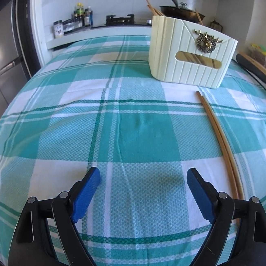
[request] Can you tell how far the ribbed utensil holder at (188,59) is from the camera?
A) 37.1 centimeters B) 77.0 centimeters C) 17.9 centimeters
[reply] C
[request] Can you tell how far point (134,76) is from the camera?
A) 14.9 centimeters B) 22.9 centimeters
[reply] B
[request] Can you tell how far point (66,188) is from the camera?
A) 3.4 centimeters B) 6.1 centimeters C) 10.7 centimeters
[reply] C
[request] Can you tell how far the chopsticks at (221,143) is from the camera?
A) 25.0 centimeters B) 7.4 centimeters C) 13.6 centimeters D) 45.7 centimeters
[reply] C
[request] Can you tell how far the dark bronze wreath ornament at (206,43) is from the camera?
A) 24.3 centimeters B) 14.2 centimeters
[reply] B
